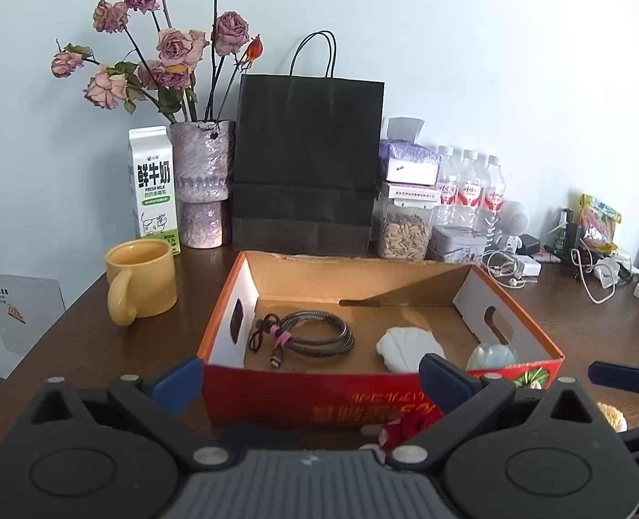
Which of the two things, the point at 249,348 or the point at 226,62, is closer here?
the point at 249,348

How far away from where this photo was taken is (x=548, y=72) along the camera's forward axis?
60.3cm

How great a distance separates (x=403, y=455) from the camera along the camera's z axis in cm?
5.8

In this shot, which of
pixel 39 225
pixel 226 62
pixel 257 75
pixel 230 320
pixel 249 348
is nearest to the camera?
pixel 230 320

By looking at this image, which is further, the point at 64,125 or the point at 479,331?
the point at 64,125

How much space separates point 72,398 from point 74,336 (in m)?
0.37

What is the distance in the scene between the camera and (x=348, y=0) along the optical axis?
550mm

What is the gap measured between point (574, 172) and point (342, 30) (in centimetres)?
68.4

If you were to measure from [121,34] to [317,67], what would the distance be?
454mm

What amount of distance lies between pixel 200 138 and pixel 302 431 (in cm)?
48.8

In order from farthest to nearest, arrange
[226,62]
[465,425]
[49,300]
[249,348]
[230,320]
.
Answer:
[49,300] → [226,62] → [249,348] → [230,320] → [465,425]

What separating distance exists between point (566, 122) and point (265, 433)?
3.067 feet

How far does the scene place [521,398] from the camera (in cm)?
8.0

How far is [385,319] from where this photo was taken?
44.0 cm

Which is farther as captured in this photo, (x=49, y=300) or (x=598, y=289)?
(x=49, y=300)

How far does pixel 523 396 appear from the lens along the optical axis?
0.08m

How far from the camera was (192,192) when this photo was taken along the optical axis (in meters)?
0.57

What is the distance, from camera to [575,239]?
696mm

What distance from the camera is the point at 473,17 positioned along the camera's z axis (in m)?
0.56

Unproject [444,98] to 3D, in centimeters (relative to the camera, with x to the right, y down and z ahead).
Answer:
(26.9, -34.7, 63.7)

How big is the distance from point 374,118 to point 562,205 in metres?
0.60

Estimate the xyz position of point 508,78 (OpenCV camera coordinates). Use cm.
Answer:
(43.8, -42.1, 61.6)

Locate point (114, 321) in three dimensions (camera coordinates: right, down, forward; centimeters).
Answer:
(-23.5, 6.9, 33.5)
